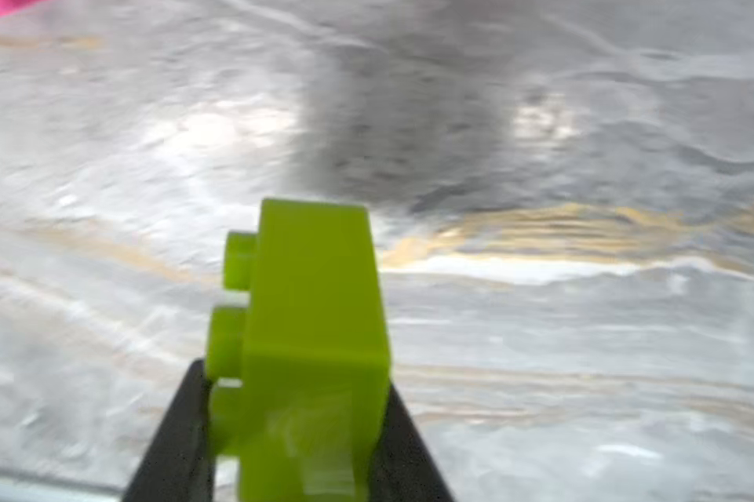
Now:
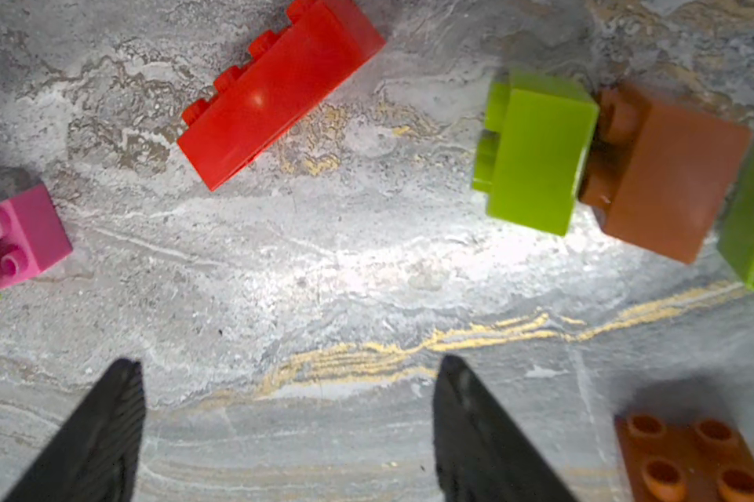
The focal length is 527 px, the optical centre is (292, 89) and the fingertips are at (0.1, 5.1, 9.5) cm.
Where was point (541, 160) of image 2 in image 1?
out of view
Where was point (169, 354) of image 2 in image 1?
[228, 189]
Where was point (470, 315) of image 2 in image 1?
out of view
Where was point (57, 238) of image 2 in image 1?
out of view
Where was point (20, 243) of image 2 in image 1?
out of view
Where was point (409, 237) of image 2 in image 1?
out of view
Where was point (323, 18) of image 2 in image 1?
out of view
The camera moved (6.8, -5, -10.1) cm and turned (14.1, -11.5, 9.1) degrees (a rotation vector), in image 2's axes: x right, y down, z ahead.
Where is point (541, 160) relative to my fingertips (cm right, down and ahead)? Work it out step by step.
Match in image 1: out of view, so can't triangulate
Estimated depth ≈ 12.8 cm
Right of the camera = (x - centre x) · depth / focal length = (541 - 292) · 12.8 / 527 = 6.0 cm
Down from the camera = (y - centre y) · depth / focal length = (160 - 89) · 12.8 / 527 = 1.7 cm
From the fingertips = (right, down, depth) - fingertips = (6.0, 1.7, 12.8) - (0.1, 5.1, 9.5) = (5.9, -3.4, 3.3) cm
Between the fingers? no
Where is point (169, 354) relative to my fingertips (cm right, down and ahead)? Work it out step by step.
Match in image 1: (228, 189)
Lens distortion: small
Corrected for the turn = (228, 189) rotated by (-14.1, 11.5, -9.1) degrees = (362, 334)
Shift in x = 362 - 169 = 193 px
Pixels from centre = 362 - 292 = 70 px
Depth = (focal length · move right - pixels from centre · move ahead) / shift = (527 · 6.8 - 70 · (-10.1)) / 193 = (3583.6 - (-707)) / 193 = 4290.6 / 193 = 22.2 cm
Right of the camera ≈ -5.2 cm
Down from the camera ≈ 10.4 cm
From the fingertips = (right, down, depth) - fingertips = (-5.2, 10.4, 22.2) - (0.1, 5.1, 9.5) = (-5.3, 5.3, 12.7) cm
Between the fingers? no
